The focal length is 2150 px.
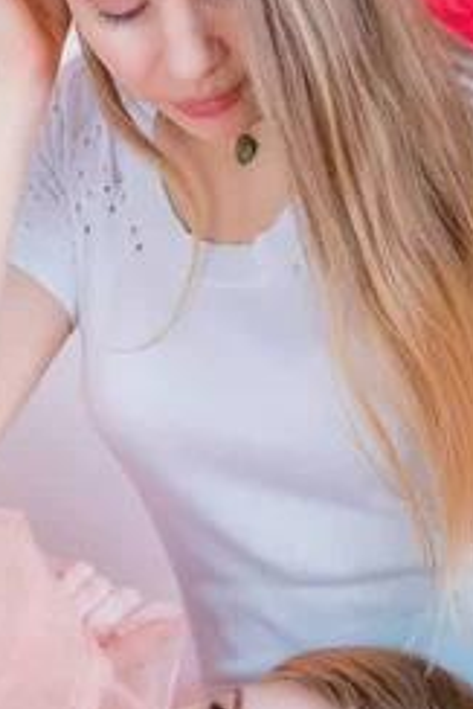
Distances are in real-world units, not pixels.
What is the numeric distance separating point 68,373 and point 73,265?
1.77 ft

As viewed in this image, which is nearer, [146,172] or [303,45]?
[303,45]

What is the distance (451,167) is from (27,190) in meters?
0.44

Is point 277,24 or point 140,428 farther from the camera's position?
point 140,428

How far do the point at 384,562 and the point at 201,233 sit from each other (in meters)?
0.32

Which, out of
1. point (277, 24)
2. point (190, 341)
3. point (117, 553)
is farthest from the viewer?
point (117, 553)

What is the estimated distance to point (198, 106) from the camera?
1.64 metres

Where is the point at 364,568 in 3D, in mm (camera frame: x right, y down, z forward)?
(110, 184, 1861)

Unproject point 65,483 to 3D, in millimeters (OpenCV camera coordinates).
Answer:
(-195, 147, 2435)

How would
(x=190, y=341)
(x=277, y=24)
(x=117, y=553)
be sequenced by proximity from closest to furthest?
1. (x=277, y=24)
2. (x=190, y=341)
3. (x=117, y=553)

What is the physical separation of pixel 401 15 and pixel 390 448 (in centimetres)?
34

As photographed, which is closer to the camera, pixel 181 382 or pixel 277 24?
pixel 277 24

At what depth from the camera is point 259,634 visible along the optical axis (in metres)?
1.92

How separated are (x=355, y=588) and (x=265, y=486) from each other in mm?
117

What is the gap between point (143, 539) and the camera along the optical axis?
8.10ft

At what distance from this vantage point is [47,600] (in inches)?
60.1

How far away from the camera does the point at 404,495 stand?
5.81 feet

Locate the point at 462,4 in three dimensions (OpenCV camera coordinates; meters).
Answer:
(0.24, -0.37, 2.30)

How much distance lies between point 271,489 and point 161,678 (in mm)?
355

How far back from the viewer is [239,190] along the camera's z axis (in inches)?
72.2

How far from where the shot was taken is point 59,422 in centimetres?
243

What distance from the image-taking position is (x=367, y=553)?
73.1 inches

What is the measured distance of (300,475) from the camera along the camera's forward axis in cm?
184
